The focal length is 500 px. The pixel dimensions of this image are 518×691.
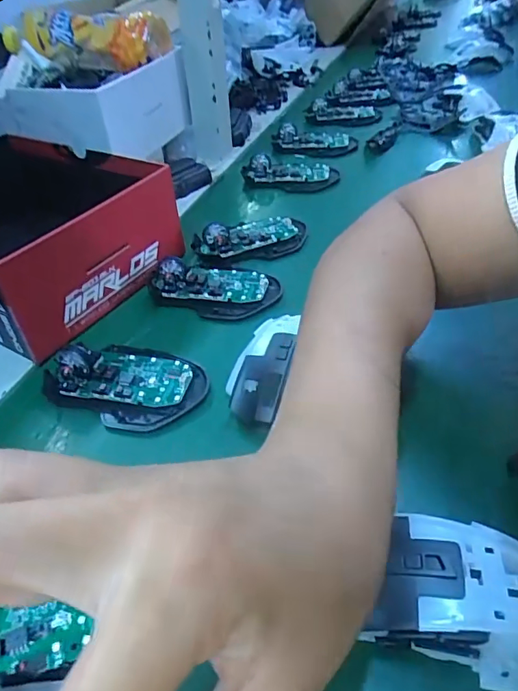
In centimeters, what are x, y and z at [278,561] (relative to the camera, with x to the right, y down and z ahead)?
(0.5, 5.1, 11.9)

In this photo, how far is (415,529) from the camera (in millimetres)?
241

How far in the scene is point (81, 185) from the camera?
50.7 cm

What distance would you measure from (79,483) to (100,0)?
898 millimetres

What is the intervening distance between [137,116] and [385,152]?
12.72 inches

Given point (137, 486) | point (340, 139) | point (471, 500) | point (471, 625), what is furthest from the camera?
point (340, 139)

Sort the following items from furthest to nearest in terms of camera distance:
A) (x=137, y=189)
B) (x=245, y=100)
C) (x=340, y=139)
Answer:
(x=245, y=100), (x=340, y=139), (x=137, y=189)

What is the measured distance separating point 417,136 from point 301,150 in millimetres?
167

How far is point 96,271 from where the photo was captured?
0.411 metres

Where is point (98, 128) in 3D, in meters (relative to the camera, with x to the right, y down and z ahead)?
(-0.163, -0.220, 0.507)

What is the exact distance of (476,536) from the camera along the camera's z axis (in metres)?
0.237

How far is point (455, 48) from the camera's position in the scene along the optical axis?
98.7 centimetres

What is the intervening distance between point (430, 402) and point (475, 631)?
158mm

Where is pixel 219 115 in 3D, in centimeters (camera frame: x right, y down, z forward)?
(-5.1, -29.7, 64.9)

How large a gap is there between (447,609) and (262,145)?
24.42 inches

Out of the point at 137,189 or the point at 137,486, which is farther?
the point at 137,189

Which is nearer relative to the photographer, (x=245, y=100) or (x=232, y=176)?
(x=232, y=176)

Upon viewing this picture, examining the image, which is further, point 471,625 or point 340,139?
point 340,139

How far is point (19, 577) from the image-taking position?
103 millimetres

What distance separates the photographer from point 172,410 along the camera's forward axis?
1.111 feet

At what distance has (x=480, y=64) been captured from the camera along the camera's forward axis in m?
0.942

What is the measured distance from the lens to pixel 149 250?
45.4cm

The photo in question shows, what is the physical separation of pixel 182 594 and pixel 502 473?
0.255 metres
